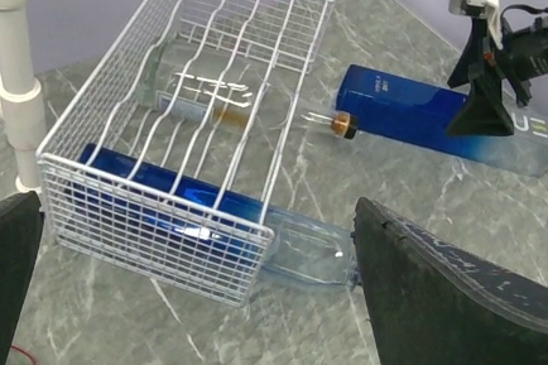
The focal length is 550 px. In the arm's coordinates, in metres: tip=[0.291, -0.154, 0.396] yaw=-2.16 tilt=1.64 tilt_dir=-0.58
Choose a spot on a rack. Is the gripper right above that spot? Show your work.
Rack: at (131, 220)
Going straight down, the gripper lands: below the image
Error right in the image: about -0.034 m
Error up in the image: about 0.183 m
Image right, in the arm's axes = (cos(yaw), sin(yaw)) = (cos(-2.16), sin(-2.16)) = (-0.556, -0.831)
Image up, in the arm's axes = (-sin(yaw), cos(yaw)) = (0.831, -0.556)
Move = error right * image right + error up * image up = -0.034 * (-0.556, -0.831) + 0.183 * (0.831, -0.556) = (0.171, -0.073) m
Goal = tip + move = (0.291, -0.154) + (0.171, -0.073) = (0.462, -0.227) m
Distance to move = sqrt(0.171^2 + (-0.073)^2) = 0.186 m
Lined up (within 0.02 m)? 0.186 >= 0.02, so no
